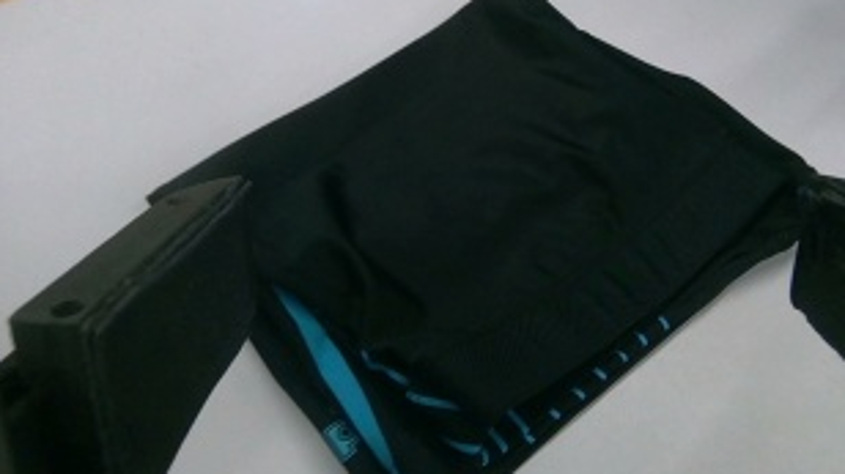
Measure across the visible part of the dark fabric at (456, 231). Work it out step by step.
Actual size ≈ 19.4 cm
Edge pixels: (277, 378), (655, 69)
Size in pixels = √((655 − 277)² + (378 − 69)²) = 488 px
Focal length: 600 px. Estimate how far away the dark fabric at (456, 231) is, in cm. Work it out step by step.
Distance from the camera = focal length × actual size ÷ size in pixels = 600 × 19.4 ÷ 488 = 23.9 cm
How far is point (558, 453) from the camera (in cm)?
18.9
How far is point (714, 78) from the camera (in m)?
0.308
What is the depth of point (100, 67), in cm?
27.4
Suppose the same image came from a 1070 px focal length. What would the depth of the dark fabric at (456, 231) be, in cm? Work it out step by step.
Distance from the camera = focal length × actual size ÷ size in pixels = 1070 × 19.4 ÷ 488 = 42.5 cm
